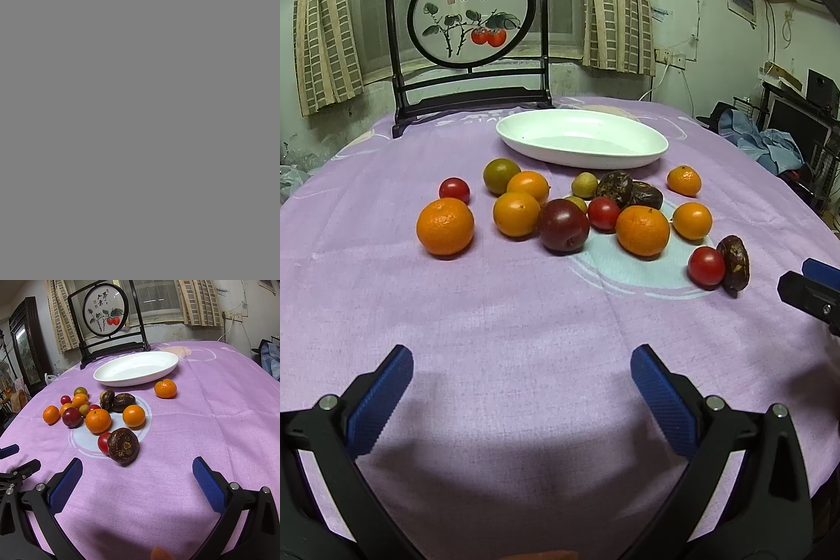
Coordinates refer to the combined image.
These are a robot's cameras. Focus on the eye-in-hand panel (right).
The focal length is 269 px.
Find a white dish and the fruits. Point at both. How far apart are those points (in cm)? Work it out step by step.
White dish: at (582, 139), depth ≈ 38.3 cm
Fruits: at (562, 219), depth ≈ 18.0 cm
Gap in the image plane ≈ 18.6 cm
Depth gap = 38.3 - 18.0 = 20.3 cm
Distance = √(gap in the image plane² + depth gap²) = √(18.6² + 20.3²) = 27.5 cm
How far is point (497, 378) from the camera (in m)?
0.132
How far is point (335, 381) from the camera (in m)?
0.125
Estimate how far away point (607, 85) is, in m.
0.992
